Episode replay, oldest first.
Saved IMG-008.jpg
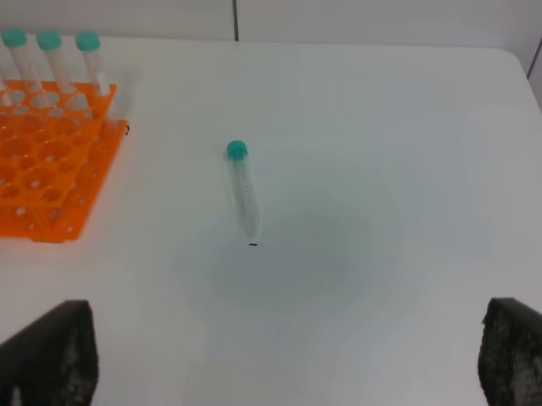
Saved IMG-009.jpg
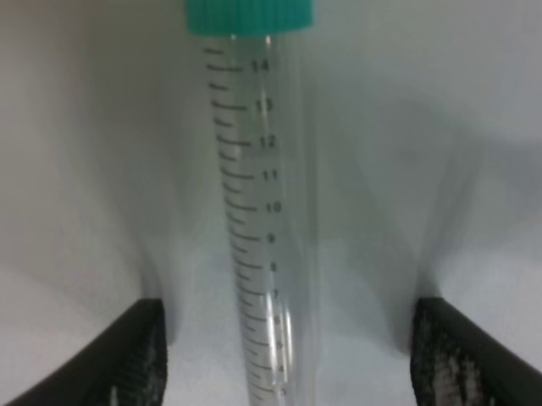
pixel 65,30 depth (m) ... 0.099
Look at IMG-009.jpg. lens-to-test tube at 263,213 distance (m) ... 0.113
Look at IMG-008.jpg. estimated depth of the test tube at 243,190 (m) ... 0.504
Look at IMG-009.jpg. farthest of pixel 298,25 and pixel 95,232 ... pixel 95,232
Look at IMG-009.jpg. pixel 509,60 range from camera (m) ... 0.100
